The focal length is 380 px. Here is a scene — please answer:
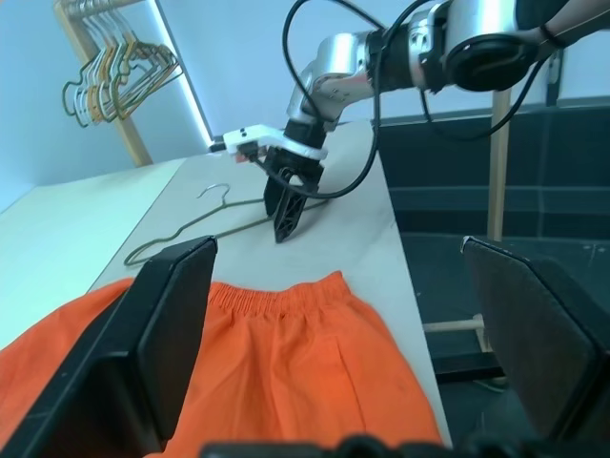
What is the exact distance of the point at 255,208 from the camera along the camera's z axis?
52.1 cm

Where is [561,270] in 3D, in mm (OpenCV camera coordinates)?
(52, 8, 74)

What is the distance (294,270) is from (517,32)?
0.28 meters

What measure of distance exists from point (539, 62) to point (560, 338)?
0.34 meters

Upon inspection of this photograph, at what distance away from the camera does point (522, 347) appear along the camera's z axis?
0.252 feet

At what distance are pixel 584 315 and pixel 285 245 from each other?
1.235 feet

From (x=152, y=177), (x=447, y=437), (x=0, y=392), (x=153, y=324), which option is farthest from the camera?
(x=152, y=177)

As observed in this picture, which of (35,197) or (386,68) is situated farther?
(35,197)

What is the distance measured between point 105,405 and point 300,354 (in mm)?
244

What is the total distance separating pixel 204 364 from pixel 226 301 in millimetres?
75

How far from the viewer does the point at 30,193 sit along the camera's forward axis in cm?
79.8

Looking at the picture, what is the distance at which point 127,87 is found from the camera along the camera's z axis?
0.69 meters

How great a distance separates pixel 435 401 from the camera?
0.24 m

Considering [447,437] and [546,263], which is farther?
[447,437]

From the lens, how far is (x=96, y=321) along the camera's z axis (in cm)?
6.6

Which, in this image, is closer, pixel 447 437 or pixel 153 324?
pixel 153 324

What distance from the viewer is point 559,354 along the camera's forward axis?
0.218 feet

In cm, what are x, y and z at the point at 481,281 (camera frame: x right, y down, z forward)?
(4.5, 1.3, 9.6)

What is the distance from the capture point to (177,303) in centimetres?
7.4

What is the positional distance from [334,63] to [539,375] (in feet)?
1.16

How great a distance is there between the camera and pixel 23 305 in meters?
0.46

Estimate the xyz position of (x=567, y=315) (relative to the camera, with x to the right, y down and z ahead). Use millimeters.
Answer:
(46, 15, 65)

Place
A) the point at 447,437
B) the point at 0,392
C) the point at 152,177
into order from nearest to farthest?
the point at 447,437, the point at 0,392, the point at 152,177
